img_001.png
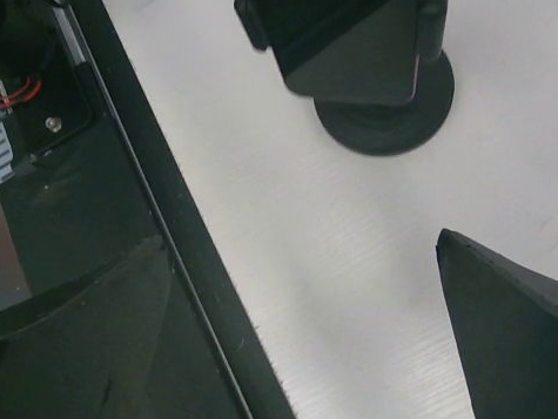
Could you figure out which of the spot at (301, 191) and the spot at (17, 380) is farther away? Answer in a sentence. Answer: Between the spot at (301, 191) and the spot at (17, 380), the object deeper in the scene is the spot at (301, 191).
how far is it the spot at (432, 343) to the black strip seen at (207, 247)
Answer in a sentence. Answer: A straight line from the spot at (432, 343) to the black strip seen at (207, 247) would be 7.6 inches long.
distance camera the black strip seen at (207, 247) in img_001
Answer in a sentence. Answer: From where the picture was taken, the black strip seen at (207, 247) in img_001 is about 15.2 inches away.
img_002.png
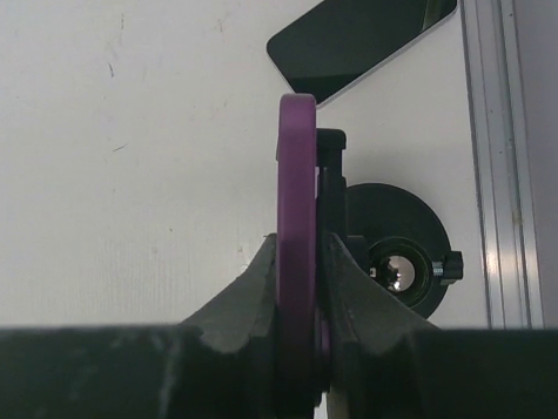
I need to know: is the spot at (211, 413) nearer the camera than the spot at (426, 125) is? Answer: Yes
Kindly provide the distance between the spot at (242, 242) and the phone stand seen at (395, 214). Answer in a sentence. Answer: The Euclidean distance from the spot at (242, 242) to the phone stand seen at (395, 214) measures 4.7 inches.
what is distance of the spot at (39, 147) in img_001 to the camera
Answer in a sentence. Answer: Relative to the camera, the spot at (39, 147) in img_001 sits at a depth of 16.8 inches.
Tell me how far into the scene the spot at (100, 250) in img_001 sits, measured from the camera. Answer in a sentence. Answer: From the lens, the spot at (100, 250) in img_001 is about 15.9 inches away.
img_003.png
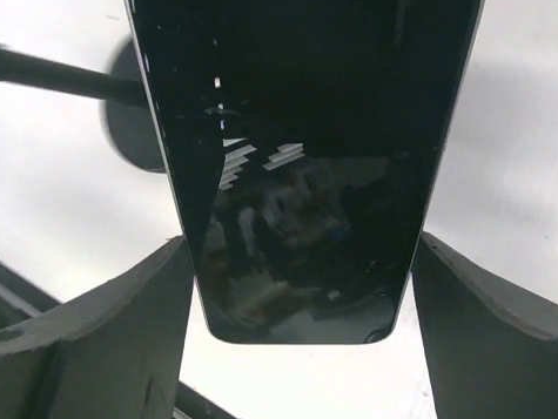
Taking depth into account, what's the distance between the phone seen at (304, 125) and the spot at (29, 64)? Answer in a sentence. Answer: The vector from the phone seen at (304, 125) to the spot at (29, 64) has a length of 8.5 inches.
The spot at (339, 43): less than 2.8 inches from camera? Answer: No
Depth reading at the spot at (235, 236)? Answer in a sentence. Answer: The spot at (235, 236) sits 5.5 inches from the camera.
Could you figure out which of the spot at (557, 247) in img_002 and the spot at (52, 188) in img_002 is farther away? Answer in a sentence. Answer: Of the spot at (557, 247) in img_002 and the spot at (52, 188) in img_002, the more remote from the camera is the spot at (52, 188) in img_002.
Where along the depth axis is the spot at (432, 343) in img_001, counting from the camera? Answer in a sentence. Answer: The spot at (432, 343) in img_001 appears at a camera distance of 13.2 inches.
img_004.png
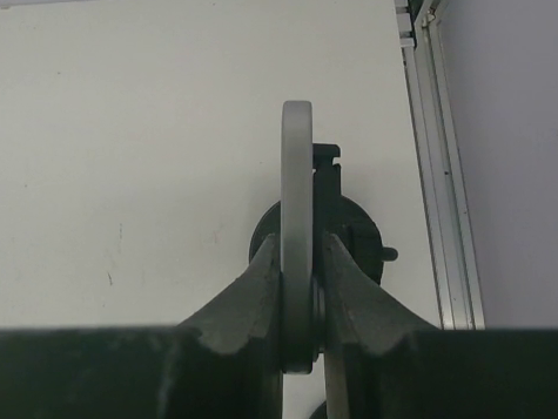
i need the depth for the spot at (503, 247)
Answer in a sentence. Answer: The camera sees the spot at (503, 247) at a depth of 15.4 inches.
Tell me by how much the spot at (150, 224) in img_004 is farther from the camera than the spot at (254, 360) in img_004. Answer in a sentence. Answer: With the spot at (254, 360) in img_004 set to zero depth, the spot at (150, 224) in img_004 sits at 14.4 inches.
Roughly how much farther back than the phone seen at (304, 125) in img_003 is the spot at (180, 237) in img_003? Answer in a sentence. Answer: Compared with the phone seen at (304, 125) in img_003, the spot at (180, 237) in img_003 is farther from the lens by 1.4 inches.
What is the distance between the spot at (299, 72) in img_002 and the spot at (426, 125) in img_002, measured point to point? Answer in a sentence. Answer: The direct distance between the spot at (299, 72) in img_002 and the spot at (426, 125) in img_002 works out to 4.3 inches.
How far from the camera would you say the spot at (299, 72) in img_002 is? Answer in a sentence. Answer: The range from the camera to the spot at (299, 72) in img_002 is 14.2 inches.
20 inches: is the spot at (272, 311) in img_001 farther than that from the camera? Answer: No
